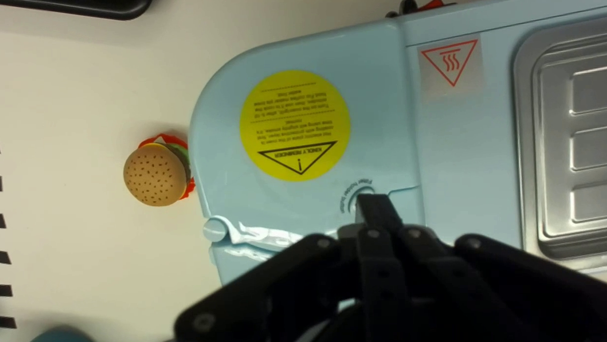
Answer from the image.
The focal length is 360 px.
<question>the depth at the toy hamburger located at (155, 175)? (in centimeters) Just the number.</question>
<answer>37.2</answer>
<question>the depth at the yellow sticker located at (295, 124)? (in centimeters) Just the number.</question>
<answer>21.0</answer>
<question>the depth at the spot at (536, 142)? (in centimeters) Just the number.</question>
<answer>21.1</answer>
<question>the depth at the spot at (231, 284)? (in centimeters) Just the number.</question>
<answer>10.0</answer>
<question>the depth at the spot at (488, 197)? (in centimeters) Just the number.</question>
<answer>21.8</answer>
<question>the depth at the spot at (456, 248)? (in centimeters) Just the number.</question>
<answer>12.2</answer>
